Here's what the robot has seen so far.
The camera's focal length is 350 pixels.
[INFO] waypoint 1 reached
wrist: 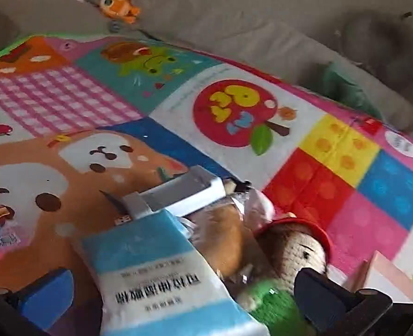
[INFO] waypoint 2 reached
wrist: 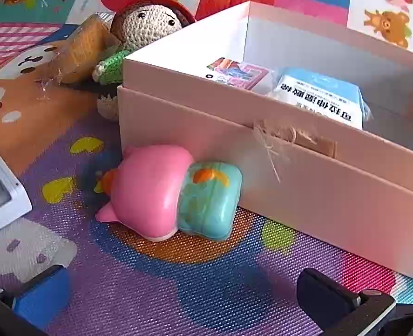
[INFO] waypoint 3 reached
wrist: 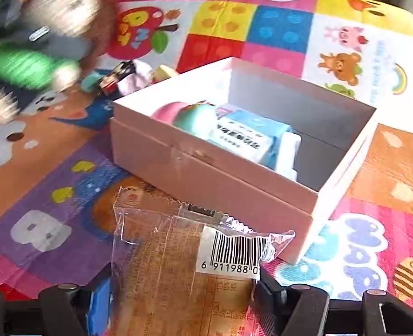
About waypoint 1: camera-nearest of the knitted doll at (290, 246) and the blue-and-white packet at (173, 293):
The blue-and-white packet
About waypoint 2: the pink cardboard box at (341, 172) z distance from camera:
6 inches
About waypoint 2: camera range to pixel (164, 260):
6 inches
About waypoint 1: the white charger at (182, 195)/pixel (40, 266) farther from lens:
The white charger at (182, 195)
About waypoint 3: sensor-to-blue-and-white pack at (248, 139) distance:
12 inches
